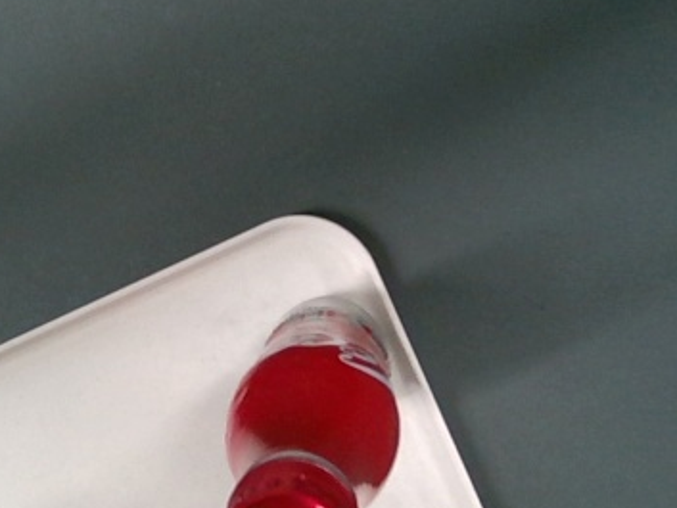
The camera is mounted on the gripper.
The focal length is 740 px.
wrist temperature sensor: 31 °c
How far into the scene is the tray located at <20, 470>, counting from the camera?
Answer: About 323 mm.
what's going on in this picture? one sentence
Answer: a bottle with a red label and red cap is seen from above near the corner of a whitish tray, which sits on a dark grey-green surface.
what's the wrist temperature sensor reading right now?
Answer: 31 °c
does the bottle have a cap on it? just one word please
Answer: yes
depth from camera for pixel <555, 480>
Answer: About 325 mm.
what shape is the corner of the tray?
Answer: rounded
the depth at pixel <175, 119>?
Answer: About 314 mm.
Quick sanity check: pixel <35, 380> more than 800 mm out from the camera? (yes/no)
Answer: No.
